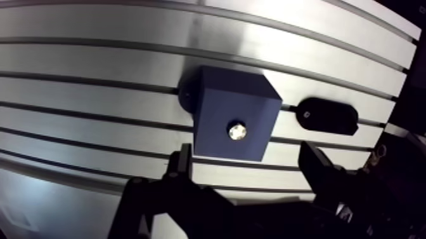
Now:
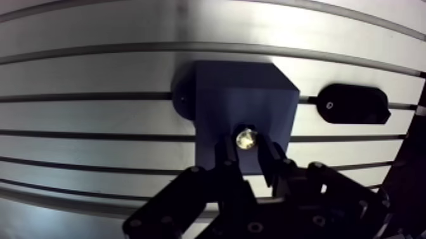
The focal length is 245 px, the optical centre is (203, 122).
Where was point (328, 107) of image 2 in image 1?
[305, 115]
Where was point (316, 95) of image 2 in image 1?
[296, 104]
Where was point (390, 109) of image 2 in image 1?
[359, 124]
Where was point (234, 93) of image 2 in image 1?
[233, 96]
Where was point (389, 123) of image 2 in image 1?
[357, 136]
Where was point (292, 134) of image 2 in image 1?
[272, 135]
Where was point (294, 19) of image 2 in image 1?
[286, 41]
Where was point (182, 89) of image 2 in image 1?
[187, 87]
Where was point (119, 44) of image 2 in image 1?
[139, 42]
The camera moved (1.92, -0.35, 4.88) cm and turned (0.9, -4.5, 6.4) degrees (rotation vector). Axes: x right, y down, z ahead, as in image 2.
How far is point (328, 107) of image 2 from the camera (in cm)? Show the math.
Same point in image 1: (305, 115)
Lens distortion: too large to triangulate
Estimated depth ≈ 23.6 cm
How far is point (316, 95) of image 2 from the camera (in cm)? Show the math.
Same point in image 1: (296, 104)
Lens distortion: too large to triangulate
Estimated depth ≈ 24.1 cm
